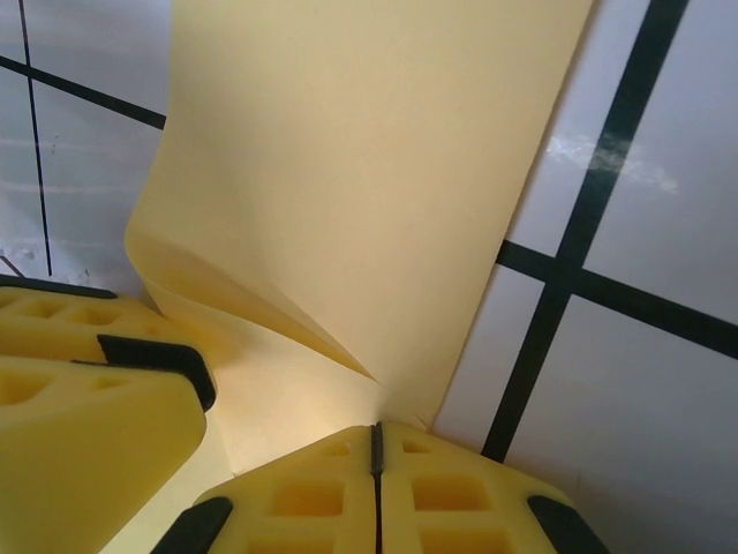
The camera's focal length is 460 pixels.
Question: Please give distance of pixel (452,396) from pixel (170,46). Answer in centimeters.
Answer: 10.5 centimeters

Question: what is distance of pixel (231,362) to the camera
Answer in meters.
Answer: 0.122 meters

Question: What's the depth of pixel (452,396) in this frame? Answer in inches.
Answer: 3.2 inches

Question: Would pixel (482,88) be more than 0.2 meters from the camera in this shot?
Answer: no

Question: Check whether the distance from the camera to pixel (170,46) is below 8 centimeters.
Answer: no

